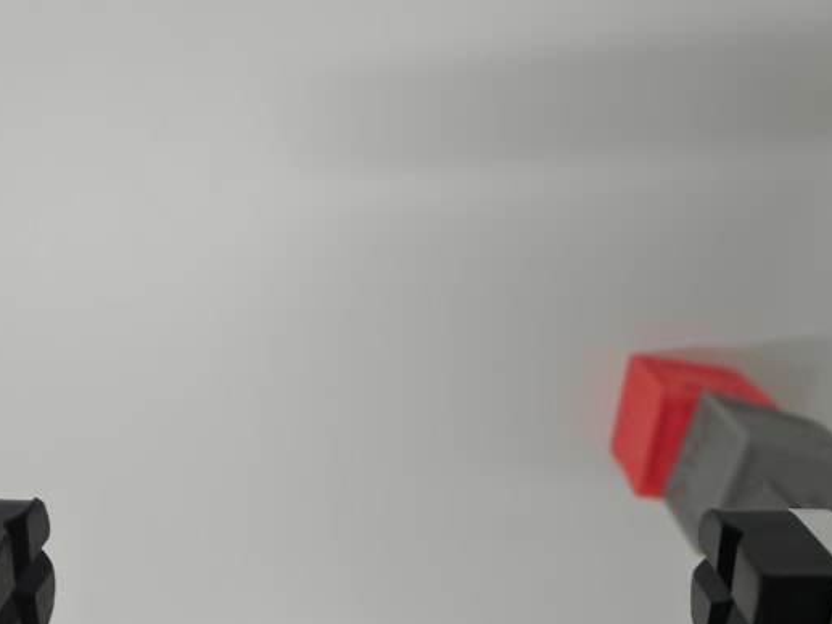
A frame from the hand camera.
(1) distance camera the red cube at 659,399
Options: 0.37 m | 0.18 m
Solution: 0.37 m
